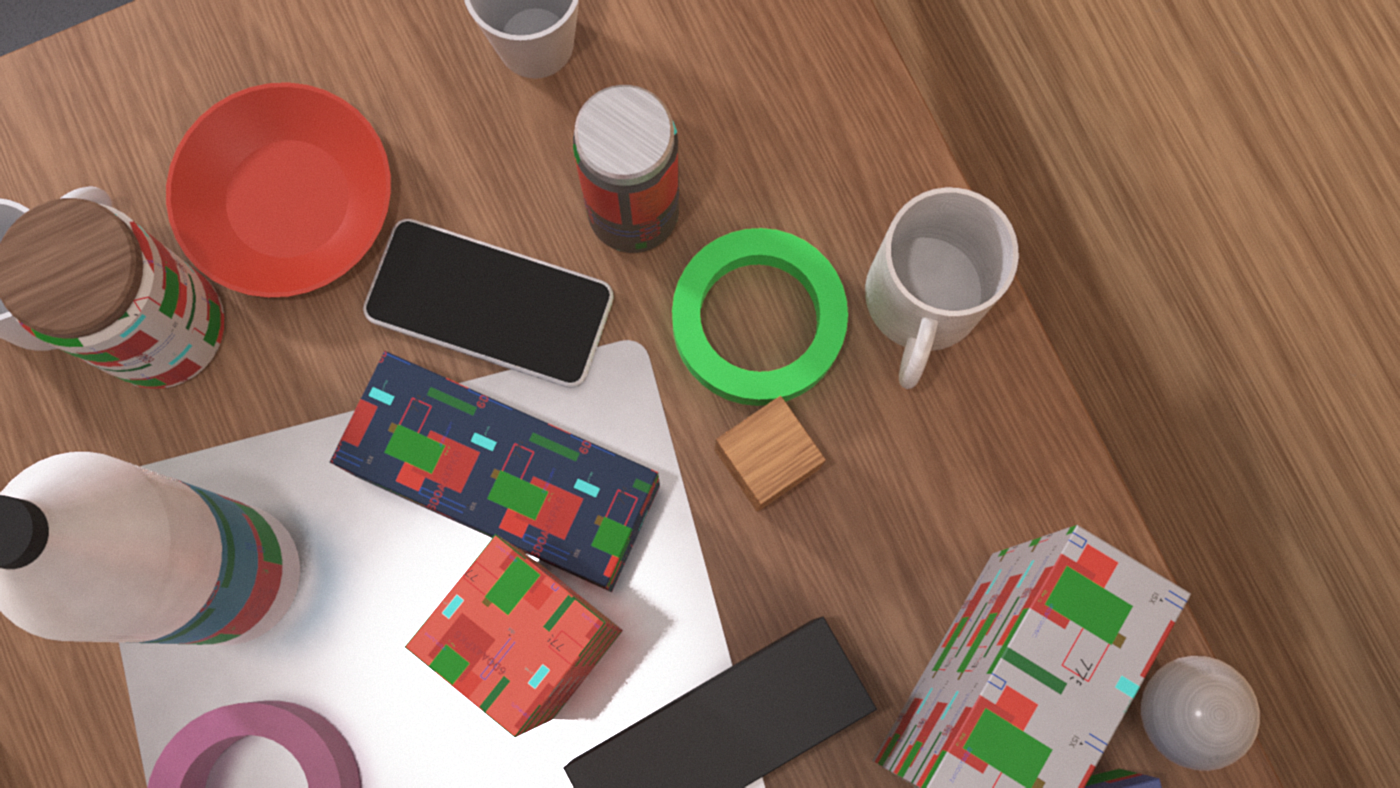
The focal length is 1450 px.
Using depth, how far is the bottle near (138, 557) from the cup near (528, 20)?
1: 70 in
2: 36 in
3: 9 in
4: 18 in

4

Please tell me the depth of point (1212, 62) as seen from the camera.
1: 30 in
2: 20 in

1

distance camera the cup near (528, 20)
1: 59 in
2: 38 in

2

Please verify whether the lens is less than 30 in from the plate near (278, 189).
1: No
2: Yes

1

Is it the case that point (14, 524) is closer to the camera than point (201, 51)?
1: No
2: Yes

2

Nearer to camera: point (523, 83), or the bottle near (138, 557)?
1: point (523, 83)
2: the bottle near (138, 557)

2

If you measured straight from the plate near (278, 189) to point (14, 524) with a ruler, what would you get?
1: 4 in
2: 2 in
3: 16 in
4: 8 in

3

